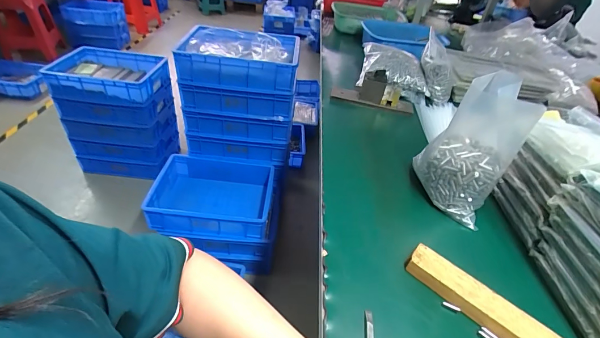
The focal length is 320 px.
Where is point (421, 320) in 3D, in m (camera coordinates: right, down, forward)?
(0.149, 0.187, 0.397)

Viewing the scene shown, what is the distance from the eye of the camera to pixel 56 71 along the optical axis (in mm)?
1255

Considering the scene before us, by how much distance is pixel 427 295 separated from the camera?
1.385ft

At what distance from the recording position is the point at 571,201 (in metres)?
0.406

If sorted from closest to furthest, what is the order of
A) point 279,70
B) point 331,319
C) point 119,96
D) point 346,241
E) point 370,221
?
point 331,319, point 346,241, point 370,221, point 279,70, point 119,96

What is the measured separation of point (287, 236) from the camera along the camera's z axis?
1.387 meters

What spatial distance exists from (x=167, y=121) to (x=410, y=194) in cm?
130.2

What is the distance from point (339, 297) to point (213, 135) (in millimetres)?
939

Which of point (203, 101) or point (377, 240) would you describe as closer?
point (377, 240)

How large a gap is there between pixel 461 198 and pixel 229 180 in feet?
3.138

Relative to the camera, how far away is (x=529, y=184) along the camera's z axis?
1.646ft

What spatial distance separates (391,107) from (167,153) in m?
1.182

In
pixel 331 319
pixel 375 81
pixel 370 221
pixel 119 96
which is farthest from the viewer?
pixel 119 96

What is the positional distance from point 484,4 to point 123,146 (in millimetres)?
1698

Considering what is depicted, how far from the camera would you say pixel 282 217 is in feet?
4.920

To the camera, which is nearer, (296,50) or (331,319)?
(331,319)

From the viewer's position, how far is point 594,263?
38.3cm

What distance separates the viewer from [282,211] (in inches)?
59.89

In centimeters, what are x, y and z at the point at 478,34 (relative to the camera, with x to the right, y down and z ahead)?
(65.9, -49.6, 118.6)

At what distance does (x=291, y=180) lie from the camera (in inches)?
67.72

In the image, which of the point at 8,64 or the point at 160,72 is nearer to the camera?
the point at 160,72

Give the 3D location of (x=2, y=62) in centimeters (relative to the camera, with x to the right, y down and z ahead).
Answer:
(-191.0, -68.3, 206.7)

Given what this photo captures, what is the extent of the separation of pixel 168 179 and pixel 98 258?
1023 millimetres
